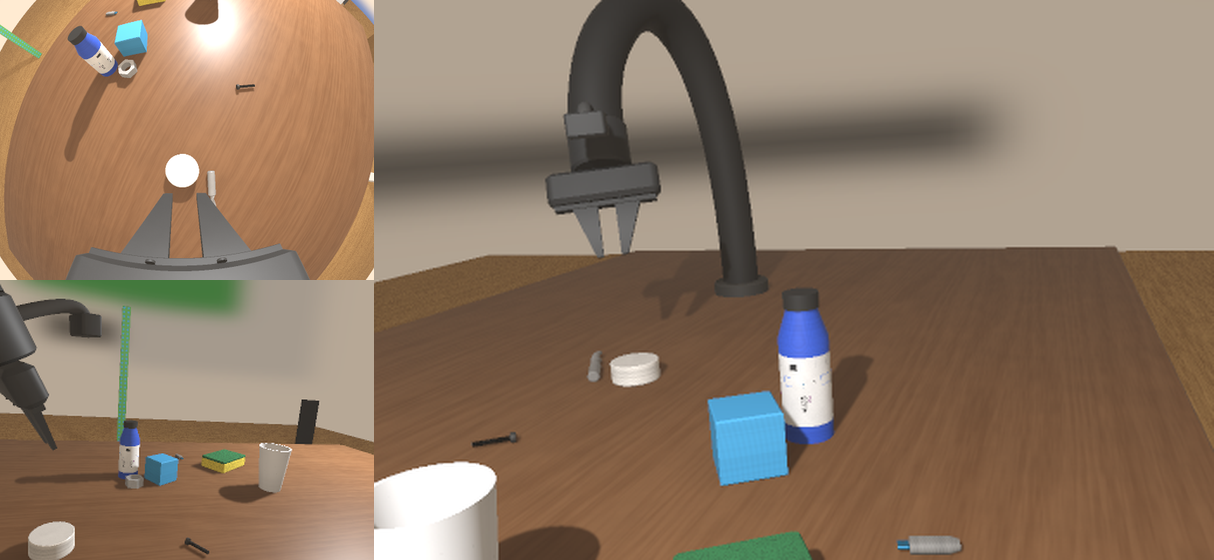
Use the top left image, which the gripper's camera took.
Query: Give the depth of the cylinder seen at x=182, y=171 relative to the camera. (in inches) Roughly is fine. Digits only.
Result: 9
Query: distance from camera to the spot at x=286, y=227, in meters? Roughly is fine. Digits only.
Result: 0.24
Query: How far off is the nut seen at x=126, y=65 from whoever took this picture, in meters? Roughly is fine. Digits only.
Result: 0.27
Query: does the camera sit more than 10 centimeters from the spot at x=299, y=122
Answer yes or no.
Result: yes
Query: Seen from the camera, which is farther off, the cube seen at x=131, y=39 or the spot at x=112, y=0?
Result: spot at x=112, y=0
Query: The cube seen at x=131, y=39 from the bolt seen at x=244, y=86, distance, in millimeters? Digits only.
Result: 219
